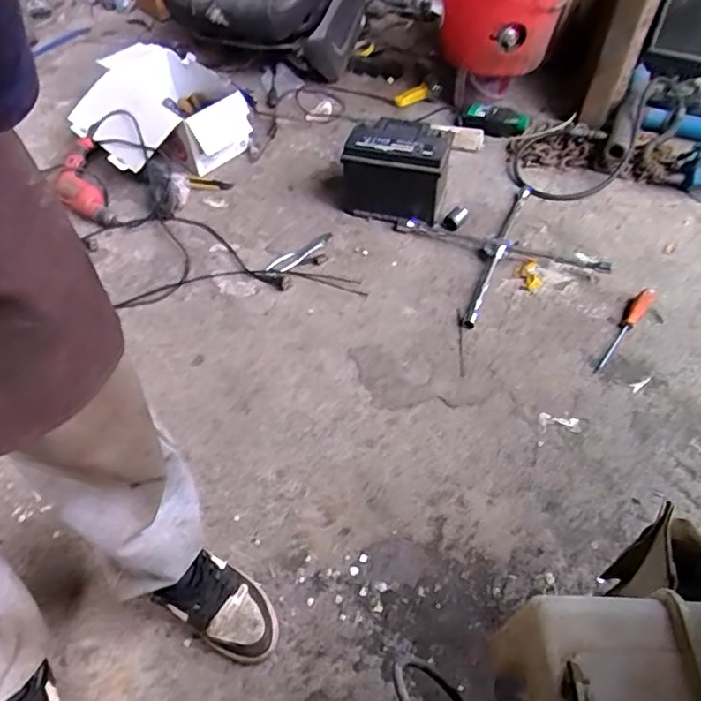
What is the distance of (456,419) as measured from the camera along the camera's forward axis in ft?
3.802

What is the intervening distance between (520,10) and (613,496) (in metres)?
1.199

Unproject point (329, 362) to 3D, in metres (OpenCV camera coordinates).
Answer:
(-0.045, 0.026, 1.297)

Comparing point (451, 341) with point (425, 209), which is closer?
point (451, 341)

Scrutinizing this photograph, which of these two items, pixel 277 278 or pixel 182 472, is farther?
pixel 277 278

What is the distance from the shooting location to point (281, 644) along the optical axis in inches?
36.03

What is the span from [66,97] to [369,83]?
1226 mm

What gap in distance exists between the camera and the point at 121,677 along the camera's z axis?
899mm

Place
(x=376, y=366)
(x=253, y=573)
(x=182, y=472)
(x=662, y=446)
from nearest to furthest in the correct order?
(x=182, y=472)
(x=253, y=573)
(x=662, y=446)
(x=376, y=366)

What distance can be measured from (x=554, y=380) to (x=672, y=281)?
39.8cm

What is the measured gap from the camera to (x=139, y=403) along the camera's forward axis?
0.638 metres

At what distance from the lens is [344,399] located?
3.971 feet

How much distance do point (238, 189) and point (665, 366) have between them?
1228 mm

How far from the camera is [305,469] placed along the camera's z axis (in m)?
1.108

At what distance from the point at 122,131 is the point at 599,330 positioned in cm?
139.4

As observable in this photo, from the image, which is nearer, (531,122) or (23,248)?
(23,248)

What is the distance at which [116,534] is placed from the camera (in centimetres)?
70.3

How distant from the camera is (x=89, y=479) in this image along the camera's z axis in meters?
0.622

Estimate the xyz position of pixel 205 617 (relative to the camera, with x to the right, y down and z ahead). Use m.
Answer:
(-0.217, 0.398, 0.889)

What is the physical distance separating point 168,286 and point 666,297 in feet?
3.793

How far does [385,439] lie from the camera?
114.4 cm

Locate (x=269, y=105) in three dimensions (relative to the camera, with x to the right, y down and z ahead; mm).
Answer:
(-286, -867, 2109)

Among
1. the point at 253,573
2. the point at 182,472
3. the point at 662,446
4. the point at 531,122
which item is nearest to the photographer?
the point at 182,472
